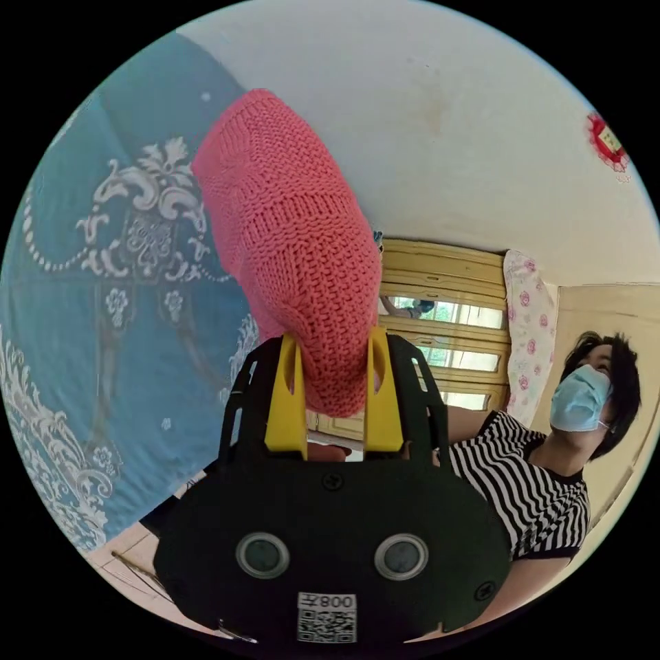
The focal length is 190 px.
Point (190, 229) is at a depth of 183 millimeters.
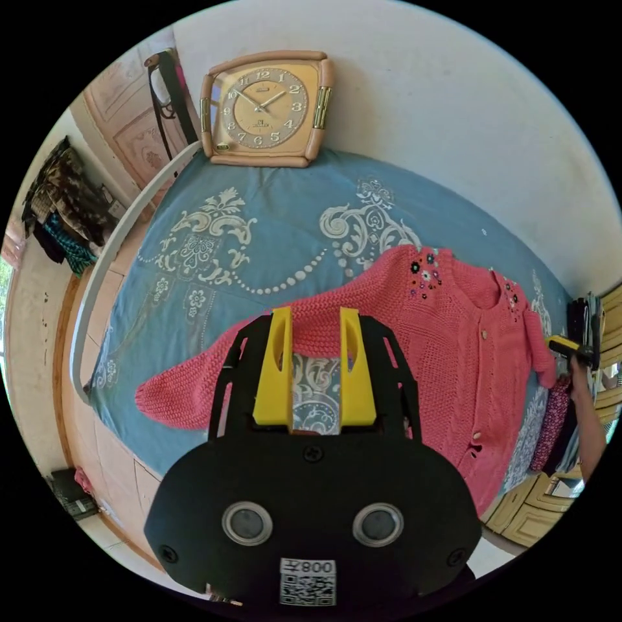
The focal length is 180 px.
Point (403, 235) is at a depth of 366 millimeters.
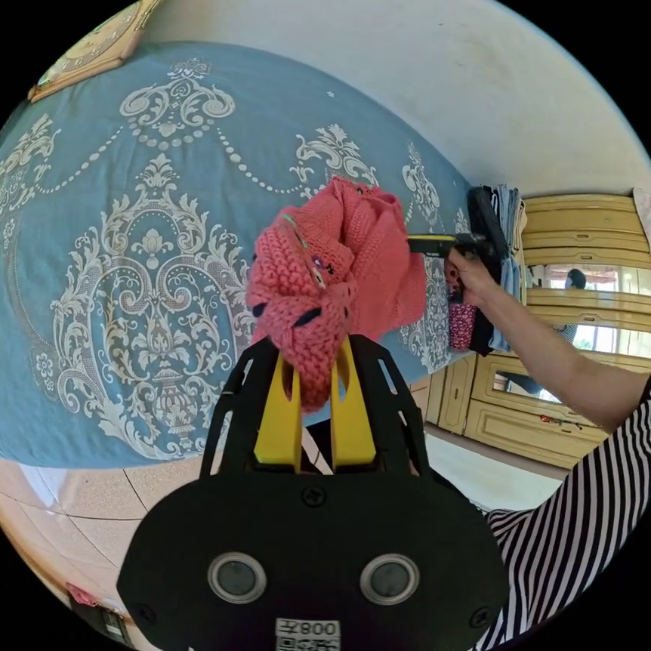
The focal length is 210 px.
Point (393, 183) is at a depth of 539 millimeters.
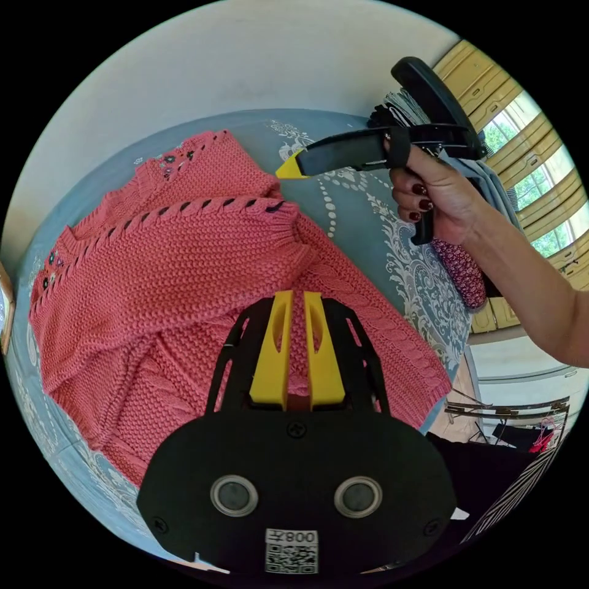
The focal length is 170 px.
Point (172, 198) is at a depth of 188 millimeters.
